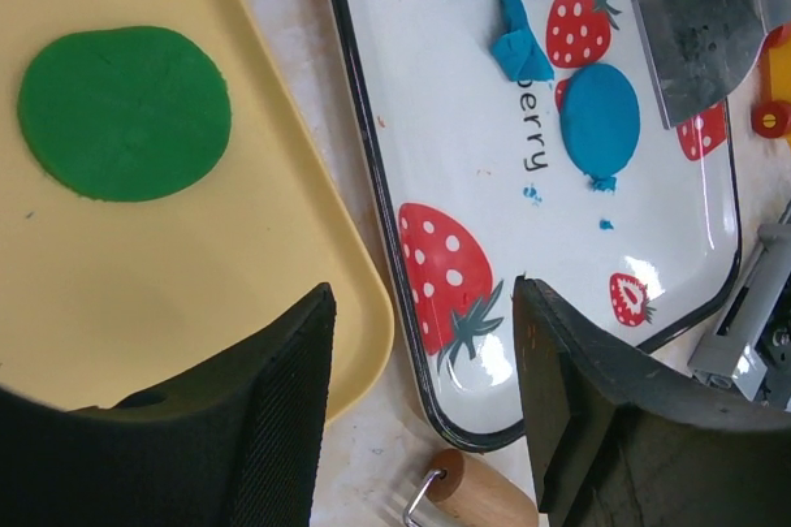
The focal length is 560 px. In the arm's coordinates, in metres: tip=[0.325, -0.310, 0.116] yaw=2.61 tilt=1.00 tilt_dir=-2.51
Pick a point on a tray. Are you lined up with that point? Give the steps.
Tray: pixel (68, 296)
Going straight down, the gripper lands at: (311, 270)
Gap right in the image ~ -0.084 m
Gap up in the image ~ -0.005 m
Image right, in the arm's axes = (cos(yaw), sin(yaw)) = (cos(2.61), sin(2.61)) = (-0.862, 0.507)
Image up, in the arm's axes = (-sin(yaw), cos(yaw)) = (-0.507, -0.862)
Move = gap right * image right + gap up * image up = -0.084 * (-0.862, 0.507) + (-0.005) * (-0.507, -0.862) = (0.075, -0.038) m
Target = tip + move = (0.325, -0.310) + (0.075, -0.038) = (0.400, -0.348) m
Length of the move = sqrt(0.075**2 + (-0.038)**2) = 0.084 m
Lined up (within 0.02 m)? 0.084 >= 0.02, so no
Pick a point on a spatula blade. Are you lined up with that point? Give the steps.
Spatula blade: pixel (700, 18)
Going straight down, the gripper lands at: (311, 270)
Gap right in the image ~ 0.237 m
Gap up in the image ~ 0.145 m
Image right, in the arm's axes = (cos(yaw), sin(yaw)) = (cos(2.61), sin(2.61)) = (-0.862, 0.507)
Image up, in the arm's axes = (-sin(yaw), cos(yaw)) = (-0.507, -0.862)
Move = gap right * image right + gap up * image up = 0.237 * (-0.862, 0.507) + 0.145 * (-0.507, -0.862) = (-0.278, -0.005) m
Target = tip + move = (0.325, -0.310) + (-0.278, -0.005) = (0.047, -0.315) m
Length of the move = sqrt((-0.278)**2 + (-0.005)**2) = 0.278 m
Lined up (within 0.02 m)? 0.278 >= 0.02, so no
